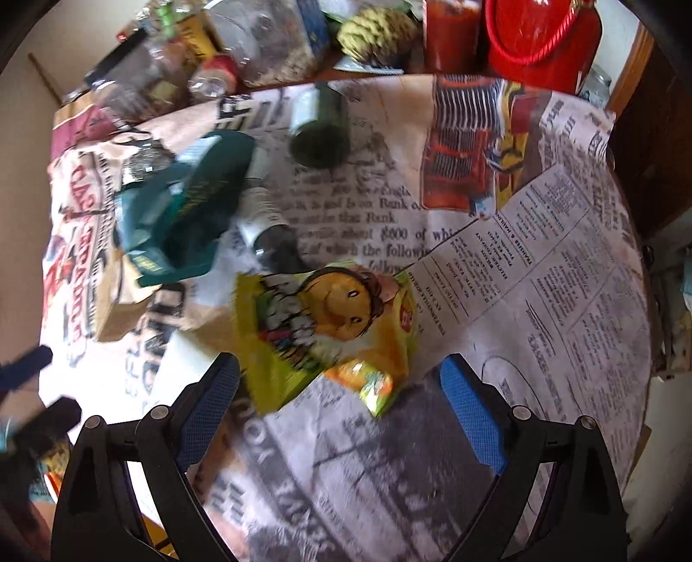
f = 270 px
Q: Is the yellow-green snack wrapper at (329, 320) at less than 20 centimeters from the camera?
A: yes
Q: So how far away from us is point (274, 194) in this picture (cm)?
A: 17.7
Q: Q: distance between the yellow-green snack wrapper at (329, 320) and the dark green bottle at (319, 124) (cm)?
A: 11.5
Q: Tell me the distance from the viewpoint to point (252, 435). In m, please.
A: 0.137
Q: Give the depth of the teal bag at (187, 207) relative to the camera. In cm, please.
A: 12.2
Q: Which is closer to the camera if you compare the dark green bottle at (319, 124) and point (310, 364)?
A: point (310, 364)
